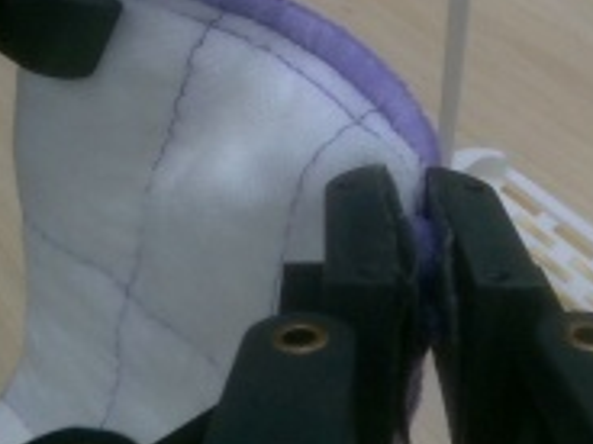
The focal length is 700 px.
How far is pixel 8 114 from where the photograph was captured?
1.282 feet

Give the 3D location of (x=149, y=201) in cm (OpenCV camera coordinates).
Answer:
(-2.6, -0.4, 12.6)

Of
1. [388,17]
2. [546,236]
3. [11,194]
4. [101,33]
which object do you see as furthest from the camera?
[388,17]

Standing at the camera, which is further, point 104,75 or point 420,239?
point 104,75

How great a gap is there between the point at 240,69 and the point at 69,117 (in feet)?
0.135

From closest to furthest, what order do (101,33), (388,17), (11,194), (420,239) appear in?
(420,239), (101,33), (11,194), (388,17)

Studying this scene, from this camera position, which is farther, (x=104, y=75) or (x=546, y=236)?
(x=546, y=236)

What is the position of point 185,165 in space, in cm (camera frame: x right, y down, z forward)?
(-1.8, -1.0, 11.7)

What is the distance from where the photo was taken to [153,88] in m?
0.122

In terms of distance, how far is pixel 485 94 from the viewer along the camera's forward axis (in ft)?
1.247

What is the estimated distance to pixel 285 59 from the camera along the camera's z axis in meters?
0.112

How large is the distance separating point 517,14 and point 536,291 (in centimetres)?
39.2

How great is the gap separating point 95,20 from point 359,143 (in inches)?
2.21

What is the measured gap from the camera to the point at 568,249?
0.303 meters

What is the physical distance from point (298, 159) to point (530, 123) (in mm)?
292

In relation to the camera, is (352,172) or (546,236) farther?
(546,236)

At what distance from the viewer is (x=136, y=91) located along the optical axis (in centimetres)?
12.4

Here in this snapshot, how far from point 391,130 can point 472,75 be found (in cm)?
30.9

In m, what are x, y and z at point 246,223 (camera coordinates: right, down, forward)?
(-0.008, 0.000, 0.111)

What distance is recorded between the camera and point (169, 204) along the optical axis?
0.404 ft

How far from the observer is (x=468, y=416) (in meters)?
0.078

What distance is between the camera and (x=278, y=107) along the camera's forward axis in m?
0.108
